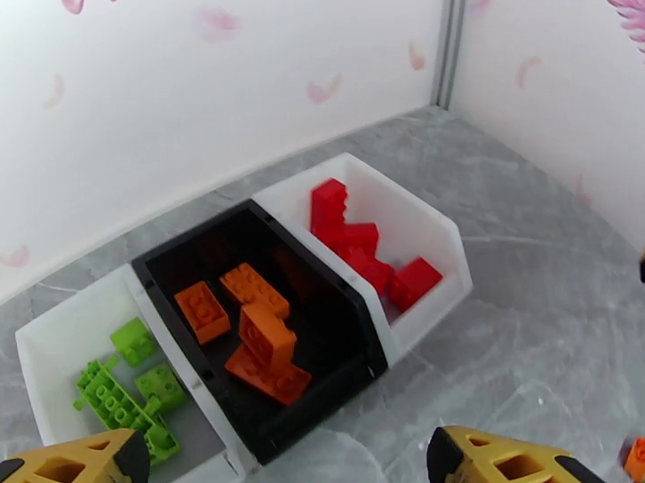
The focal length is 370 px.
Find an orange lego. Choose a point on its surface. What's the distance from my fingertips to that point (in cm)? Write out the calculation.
Where the fingertips would meet: at (300, 450), depth ≈ 9.0 cm
Orange lego: at (201, 308), depth ≈ 31.5 cm
Ahead = object depth - fingertip depth = 31.5 - 9.0 = 22.5 cm
Right of the fingertips ≈ -8.0 cm
Down from the fingertips ≈ -1.4 cm
Total distance = √(ahead² + right² + down²) = √(22.5² + (-8.0)² + (-1.4)²) = 23.9 cm
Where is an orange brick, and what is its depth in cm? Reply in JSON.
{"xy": [284, 386], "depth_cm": 28.1}
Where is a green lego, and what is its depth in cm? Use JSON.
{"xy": [131, 339], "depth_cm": 28.7}
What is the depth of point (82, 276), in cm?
37.6
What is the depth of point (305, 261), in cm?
27.9
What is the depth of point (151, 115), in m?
0.378
